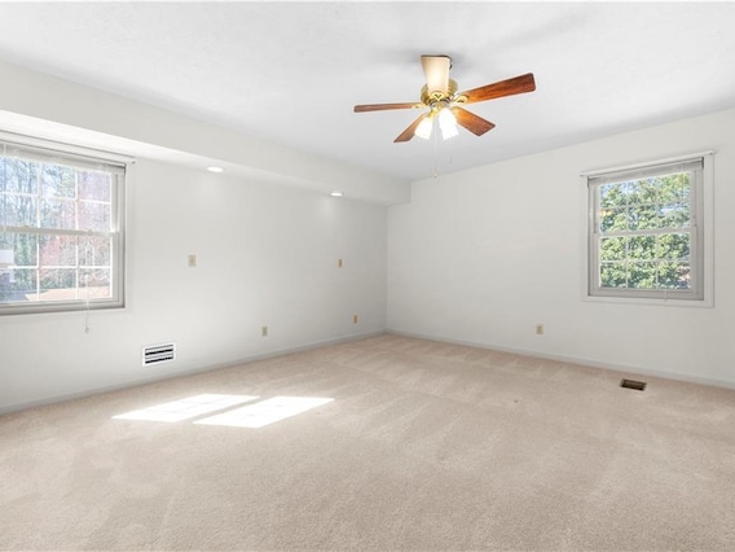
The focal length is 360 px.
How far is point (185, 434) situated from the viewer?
236cm

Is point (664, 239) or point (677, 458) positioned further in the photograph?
point (664, 239)

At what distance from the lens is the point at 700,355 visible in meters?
3.46

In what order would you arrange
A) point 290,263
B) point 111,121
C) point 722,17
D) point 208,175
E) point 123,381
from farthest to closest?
point 290,263 > point 208,175 > point 123,381 > point 111,121 > point 722,17

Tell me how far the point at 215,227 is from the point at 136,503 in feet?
9.34

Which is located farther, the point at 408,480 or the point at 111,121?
the point at 111,121

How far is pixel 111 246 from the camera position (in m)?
3.27

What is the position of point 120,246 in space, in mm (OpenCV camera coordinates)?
(-2323, -274, 3285)

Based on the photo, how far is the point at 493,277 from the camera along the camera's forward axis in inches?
190

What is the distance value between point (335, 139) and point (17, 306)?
10.4ft

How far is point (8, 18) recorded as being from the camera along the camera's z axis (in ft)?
6.30

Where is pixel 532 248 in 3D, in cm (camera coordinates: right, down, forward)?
(204, -35, 449)

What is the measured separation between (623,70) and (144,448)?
4.04 meters

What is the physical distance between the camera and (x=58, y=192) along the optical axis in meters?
3.00

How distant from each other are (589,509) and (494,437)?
72 cm

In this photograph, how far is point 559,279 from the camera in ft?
14.1

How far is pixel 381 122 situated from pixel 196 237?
7.39ft

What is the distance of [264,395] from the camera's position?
10.2ft

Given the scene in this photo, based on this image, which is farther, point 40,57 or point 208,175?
point 208,175

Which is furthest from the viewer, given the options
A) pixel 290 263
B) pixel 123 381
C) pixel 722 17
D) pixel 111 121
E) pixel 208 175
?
pixel 290 263

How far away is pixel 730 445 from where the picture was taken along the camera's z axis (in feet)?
7.50

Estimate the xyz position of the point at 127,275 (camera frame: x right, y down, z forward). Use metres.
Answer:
(-2.27, -0.01, 3.30)

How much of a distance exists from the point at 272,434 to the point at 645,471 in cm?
219
